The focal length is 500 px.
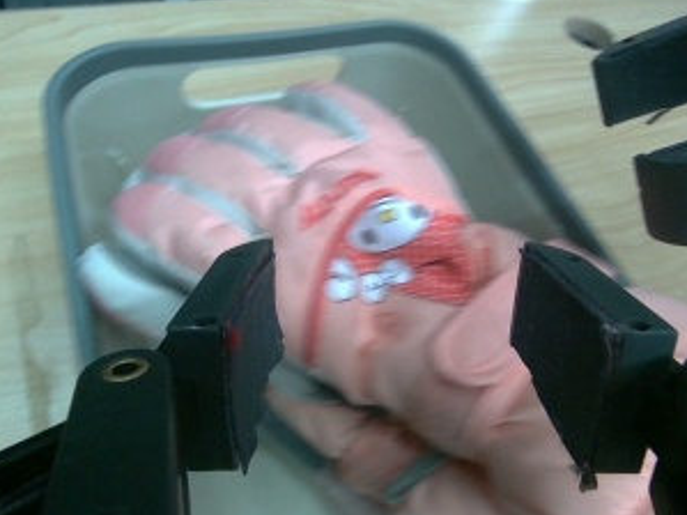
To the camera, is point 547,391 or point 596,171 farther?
point 596,171

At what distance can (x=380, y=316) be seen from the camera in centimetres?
14.7

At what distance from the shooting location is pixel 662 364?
0.069 m

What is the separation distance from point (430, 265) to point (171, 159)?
98 millimetres

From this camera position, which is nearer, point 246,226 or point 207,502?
point 246,226

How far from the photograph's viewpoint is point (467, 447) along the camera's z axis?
0.455 ft

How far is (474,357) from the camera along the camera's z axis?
13.4 centimetres

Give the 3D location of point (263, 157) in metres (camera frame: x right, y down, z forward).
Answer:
(-0.027, -0.034, 0.169)

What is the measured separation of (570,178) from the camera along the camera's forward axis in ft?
1.147

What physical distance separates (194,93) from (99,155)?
0.055m

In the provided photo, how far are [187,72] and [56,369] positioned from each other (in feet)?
0.489

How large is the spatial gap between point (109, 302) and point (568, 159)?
0.324m

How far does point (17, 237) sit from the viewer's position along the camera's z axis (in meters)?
0.257

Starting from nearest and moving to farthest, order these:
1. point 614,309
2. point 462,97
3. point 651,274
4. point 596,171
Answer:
point 614,309, point 462,97, point 651,274, point 596,171

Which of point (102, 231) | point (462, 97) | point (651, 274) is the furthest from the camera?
point (651, 274)

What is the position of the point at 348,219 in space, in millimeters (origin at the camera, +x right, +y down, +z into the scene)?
(1, -11, 149)

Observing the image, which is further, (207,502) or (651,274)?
(651,274)

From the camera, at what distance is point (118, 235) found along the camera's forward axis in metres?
0.158

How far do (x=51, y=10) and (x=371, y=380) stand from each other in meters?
0.363

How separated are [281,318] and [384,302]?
0.101ft

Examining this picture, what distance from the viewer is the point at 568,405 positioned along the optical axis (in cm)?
8.1

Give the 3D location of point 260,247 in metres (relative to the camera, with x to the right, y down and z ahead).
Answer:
(-0.016, -0.002, 0.097)

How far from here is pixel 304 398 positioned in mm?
160
